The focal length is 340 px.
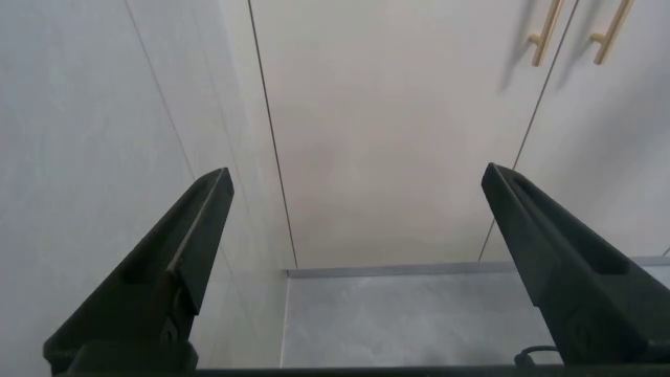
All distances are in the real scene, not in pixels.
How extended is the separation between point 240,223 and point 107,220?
25.6 centimetres

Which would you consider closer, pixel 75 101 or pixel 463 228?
pixel 75 101

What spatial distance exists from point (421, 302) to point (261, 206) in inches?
18.01

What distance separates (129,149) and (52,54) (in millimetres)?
63

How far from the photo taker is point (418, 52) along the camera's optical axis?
433 millimetres

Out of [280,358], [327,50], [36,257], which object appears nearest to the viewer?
[36,257]

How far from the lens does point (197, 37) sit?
31.8cm

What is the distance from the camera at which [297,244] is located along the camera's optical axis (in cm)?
68.7

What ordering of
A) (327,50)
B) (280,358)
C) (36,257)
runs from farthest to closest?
(280,358) > (327,50) > (36,257)

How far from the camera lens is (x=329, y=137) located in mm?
508

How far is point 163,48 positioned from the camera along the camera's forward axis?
0.247 metres

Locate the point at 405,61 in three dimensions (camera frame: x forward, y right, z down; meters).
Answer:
(0.439, 0.094, -0.167)

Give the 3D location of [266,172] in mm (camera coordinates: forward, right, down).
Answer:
(564, -110, -31)

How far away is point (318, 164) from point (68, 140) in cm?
39.9

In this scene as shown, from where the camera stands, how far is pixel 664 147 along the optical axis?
1.890 ft

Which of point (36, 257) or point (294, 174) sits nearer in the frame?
point (36, 257)

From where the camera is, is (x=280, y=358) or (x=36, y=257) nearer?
(x=36, y=257)

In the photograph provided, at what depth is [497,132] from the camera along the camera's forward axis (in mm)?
521

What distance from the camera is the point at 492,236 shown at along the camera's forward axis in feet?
2.275

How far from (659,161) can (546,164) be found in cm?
20.7

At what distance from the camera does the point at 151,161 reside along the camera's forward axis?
0.733 feet

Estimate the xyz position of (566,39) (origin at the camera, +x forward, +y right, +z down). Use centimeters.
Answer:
(43.2, 30.0, -19.4)

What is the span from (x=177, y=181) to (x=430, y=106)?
359mm
